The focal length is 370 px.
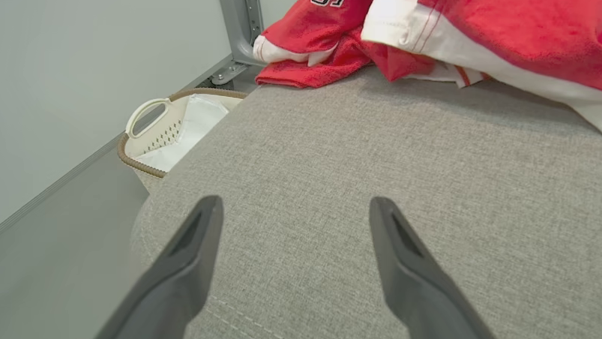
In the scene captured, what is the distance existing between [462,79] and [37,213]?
2.520 ft

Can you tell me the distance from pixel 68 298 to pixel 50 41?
1.406 feet

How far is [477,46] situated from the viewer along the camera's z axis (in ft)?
0.723

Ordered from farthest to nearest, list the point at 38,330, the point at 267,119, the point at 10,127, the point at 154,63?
the point at 154,63, the point at 10,127, the point at 38,330, the point at 267,119

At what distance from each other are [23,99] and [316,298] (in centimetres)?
65.4

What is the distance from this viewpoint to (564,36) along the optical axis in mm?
197

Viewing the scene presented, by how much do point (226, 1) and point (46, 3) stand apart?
1.404 ft

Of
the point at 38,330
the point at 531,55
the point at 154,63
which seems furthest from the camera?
the point at 154,63

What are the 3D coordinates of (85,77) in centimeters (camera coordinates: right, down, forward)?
(-40.4, -17.4, 67.4)

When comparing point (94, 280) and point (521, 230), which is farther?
point (94, 280)

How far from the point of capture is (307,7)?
0.932 feet

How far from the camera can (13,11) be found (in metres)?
0.546

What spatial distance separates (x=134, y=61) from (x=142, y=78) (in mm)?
39

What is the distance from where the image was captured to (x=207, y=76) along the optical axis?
0.949m

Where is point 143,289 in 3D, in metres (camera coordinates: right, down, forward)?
(-0.032, 0.024, 0.071)

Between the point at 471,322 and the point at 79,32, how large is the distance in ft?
2.520

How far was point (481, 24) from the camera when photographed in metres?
0.214

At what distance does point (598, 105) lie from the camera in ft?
0.707

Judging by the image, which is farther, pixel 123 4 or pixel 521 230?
pixel 123 4

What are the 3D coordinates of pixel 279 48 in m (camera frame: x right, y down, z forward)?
(-0.018, -0.101, 0.310)

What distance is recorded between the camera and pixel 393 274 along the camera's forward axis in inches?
3.32

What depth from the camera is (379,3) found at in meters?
0.251

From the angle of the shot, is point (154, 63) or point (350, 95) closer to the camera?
point (350, 95)
